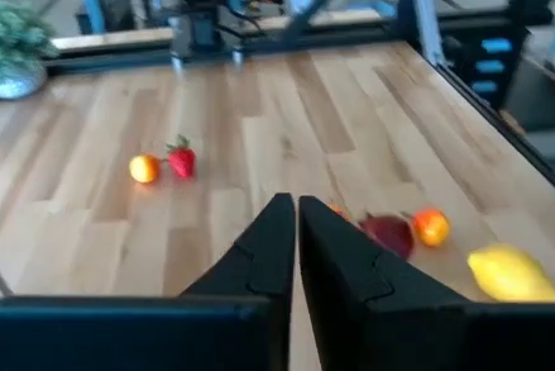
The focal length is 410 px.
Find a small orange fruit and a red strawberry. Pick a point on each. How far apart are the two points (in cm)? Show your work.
Small orange fruit: at (433, 227), depth ≈ 36.1 cm
Red strawberry: at (180, 152), depth ≈ 47.0 cm
Gap across the image ≈ 25.2 cm
Depth gap = 47.0 − 36.1 = 10.9 cm
Distance = √(gap across the image² + depth gap²) = √(25.2² + 10.9²) = 27.5 cm
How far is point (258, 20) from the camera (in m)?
0.81
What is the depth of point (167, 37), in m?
0.81
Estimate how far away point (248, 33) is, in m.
0.76
